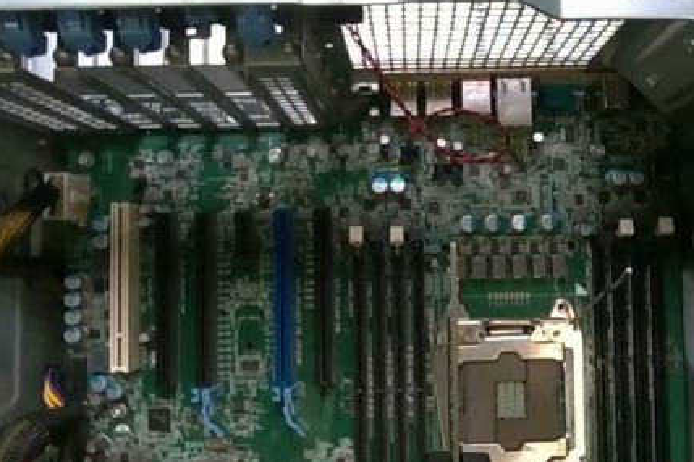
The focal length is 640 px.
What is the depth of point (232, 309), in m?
0.336
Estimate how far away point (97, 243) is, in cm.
33.0
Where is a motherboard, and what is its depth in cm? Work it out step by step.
Pixel: (308, 310)
Opposite edges: (65, 340), (679, 301)
Apparent size = √((679 − 65)² + (340 − 301)²) = 615 px
Actual size ≈ 32.1 cm
Distance = focal length × actual size / apparent size = 640 × 32.1 / 615 = 33.4 cm
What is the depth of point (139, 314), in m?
0.334
